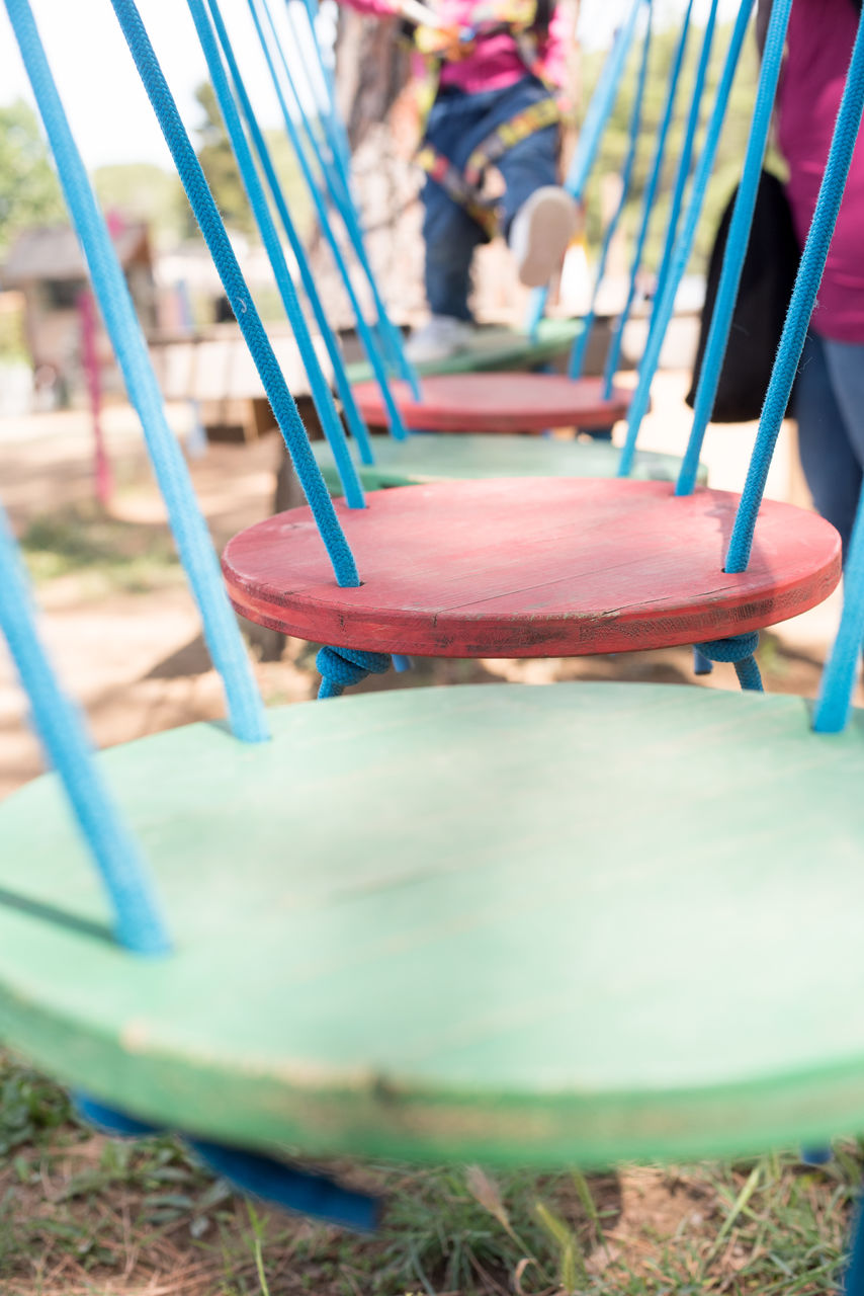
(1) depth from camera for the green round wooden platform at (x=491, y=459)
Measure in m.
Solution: ~1.69m.
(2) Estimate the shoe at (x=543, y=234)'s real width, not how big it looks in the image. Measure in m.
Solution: ~0.08m.
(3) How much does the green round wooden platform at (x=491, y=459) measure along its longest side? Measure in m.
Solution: ~0.39m.
